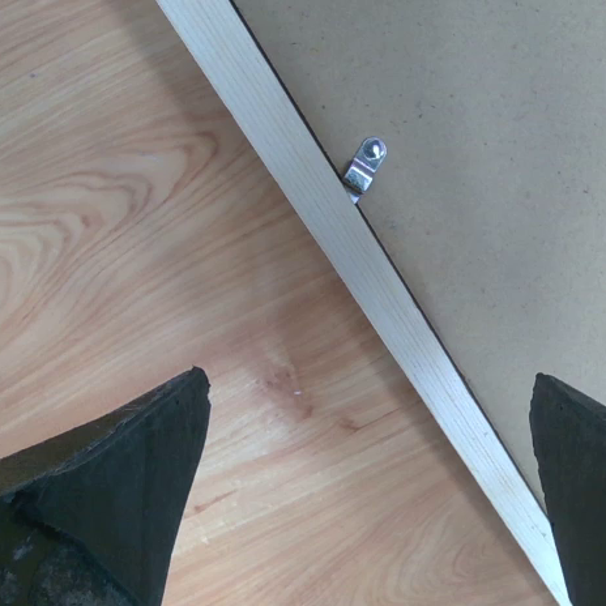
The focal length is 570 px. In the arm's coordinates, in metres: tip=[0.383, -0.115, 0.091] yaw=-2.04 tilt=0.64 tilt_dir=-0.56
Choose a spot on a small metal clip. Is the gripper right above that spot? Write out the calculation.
Small metal clip: at (367, 159)
Spot straight below the gripper: (352, 311)
Offset right in the picture ≈ 0.004 m
Offset up in the picture ≈ 0.058 m
Picture right, in the arm's axes = (cos(yaw), sin(yaw)) = (cos(-2.04), sin(-2.04)) = (-0.452, -0.892)
Picture up, in the arm's axes = (-sin(yaw), cos(yaw)) = (0.892, -0.452)
Move = offset right * picture right + offset up * picture up = 0.004 * (-0.452, -0.892) + 0.058 * (0.892, -0.452) = (0.050, -0.030) m
New position = tip + move = (0.383, -0.115) + (0.050, -0.030) = (0.433, -0.145) m
Distance to move = sqrt(0.050^2 + (-0.030)^2) = 0.058 m
Lined up (within 0.02 m)? 0.058 >= 0.02, so no
